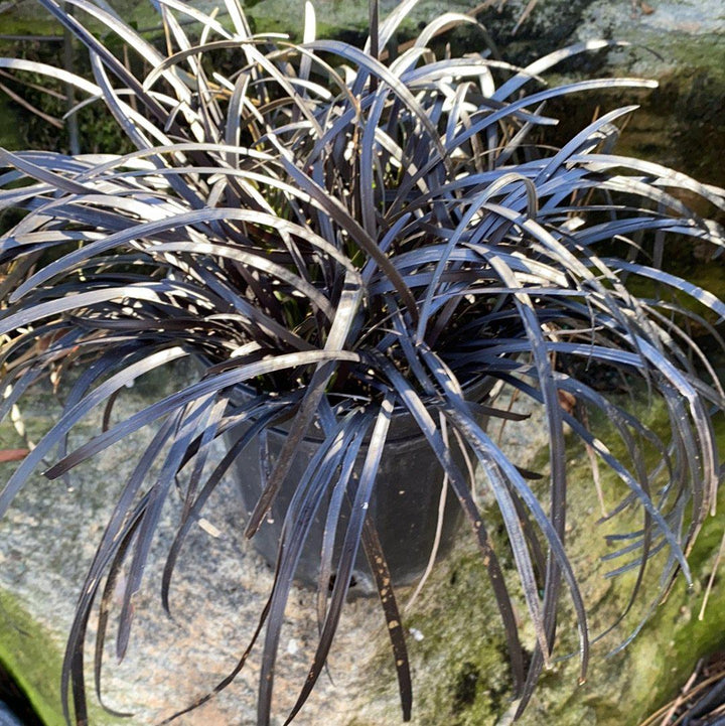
the black plastic pot depth estimate (cm) ... 75
